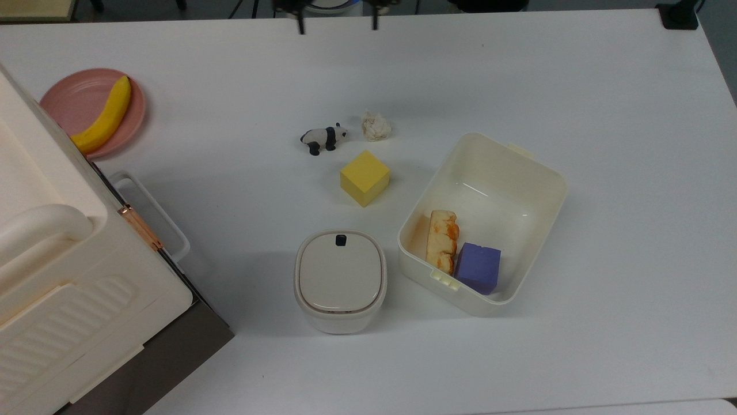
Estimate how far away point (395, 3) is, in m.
0.608
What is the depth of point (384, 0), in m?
0.614
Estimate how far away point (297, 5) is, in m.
0.604
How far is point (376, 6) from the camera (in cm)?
61.3
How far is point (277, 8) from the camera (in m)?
0.605
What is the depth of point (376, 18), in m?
0.634
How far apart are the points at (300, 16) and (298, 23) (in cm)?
1.3
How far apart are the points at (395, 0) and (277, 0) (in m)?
0.137
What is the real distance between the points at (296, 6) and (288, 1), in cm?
1.3
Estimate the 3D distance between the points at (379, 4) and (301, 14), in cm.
9.6
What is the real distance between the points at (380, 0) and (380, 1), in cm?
0.2
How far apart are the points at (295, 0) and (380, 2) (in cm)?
10.2
